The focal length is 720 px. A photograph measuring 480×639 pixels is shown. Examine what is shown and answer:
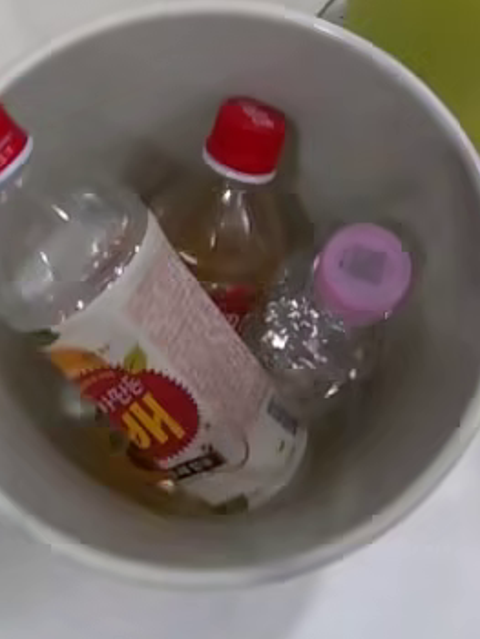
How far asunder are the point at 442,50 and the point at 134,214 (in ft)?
0.710

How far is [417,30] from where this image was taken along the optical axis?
376 millimetres

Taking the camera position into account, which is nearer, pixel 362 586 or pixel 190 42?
pixel 190 42

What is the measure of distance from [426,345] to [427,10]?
17.7cm

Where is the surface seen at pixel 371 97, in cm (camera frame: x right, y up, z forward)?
(4.9, 8.3, 26.7)

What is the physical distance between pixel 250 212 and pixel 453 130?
3.67 inches

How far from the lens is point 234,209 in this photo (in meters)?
0.307

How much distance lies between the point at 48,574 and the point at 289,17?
341 mm

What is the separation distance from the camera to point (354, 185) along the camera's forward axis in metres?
0.318

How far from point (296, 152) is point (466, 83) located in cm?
14.5

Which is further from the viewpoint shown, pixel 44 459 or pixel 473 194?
pixel 44 459

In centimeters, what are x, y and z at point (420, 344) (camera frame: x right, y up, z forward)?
(7.7, -1.0, 30.3)

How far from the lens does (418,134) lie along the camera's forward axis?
26.5 cm

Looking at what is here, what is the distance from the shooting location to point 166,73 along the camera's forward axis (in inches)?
11.06

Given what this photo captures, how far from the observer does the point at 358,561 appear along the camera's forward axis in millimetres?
434

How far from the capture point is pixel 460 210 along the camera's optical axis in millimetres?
268

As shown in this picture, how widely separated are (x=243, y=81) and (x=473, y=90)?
0.182 m

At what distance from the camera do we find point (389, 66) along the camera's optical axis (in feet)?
0.820

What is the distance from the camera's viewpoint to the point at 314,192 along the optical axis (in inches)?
13.20

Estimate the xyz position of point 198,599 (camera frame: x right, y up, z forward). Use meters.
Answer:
(-0.025, -0.167, 0.428)

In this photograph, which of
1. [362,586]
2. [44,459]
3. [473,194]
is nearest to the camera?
[473,194]

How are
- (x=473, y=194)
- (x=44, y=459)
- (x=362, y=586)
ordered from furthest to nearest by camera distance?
(x=362, y=586)
(x=44, y=459)
(x=473, y=194)
